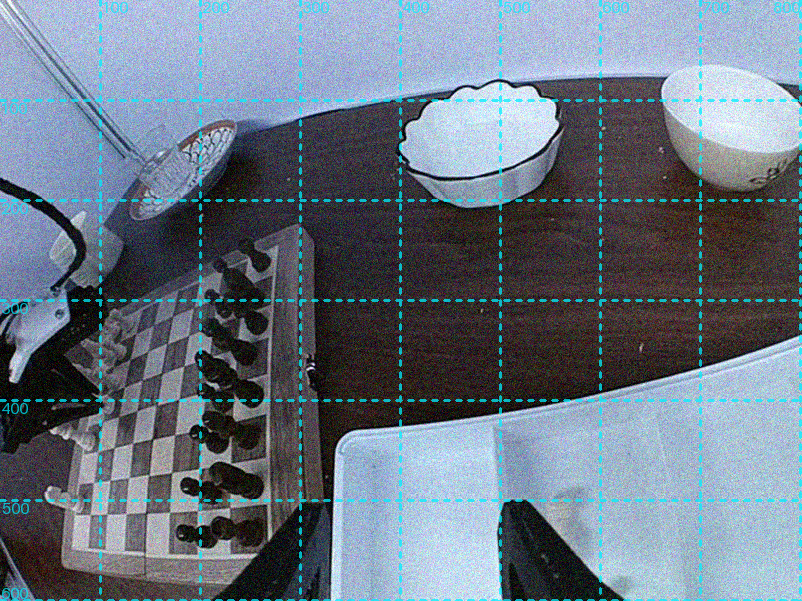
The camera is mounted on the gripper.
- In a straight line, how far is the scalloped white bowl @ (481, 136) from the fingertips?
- 352 millimeters
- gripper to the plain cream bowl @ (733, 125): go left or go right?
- right
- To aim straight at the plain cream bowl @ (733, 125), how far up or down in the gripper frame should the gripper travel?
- up 113 millimeters
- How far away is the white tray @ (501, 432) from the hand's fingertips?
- 124 millimeters
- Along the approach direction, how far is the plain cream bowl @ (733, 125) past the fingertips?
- 229 millimeters
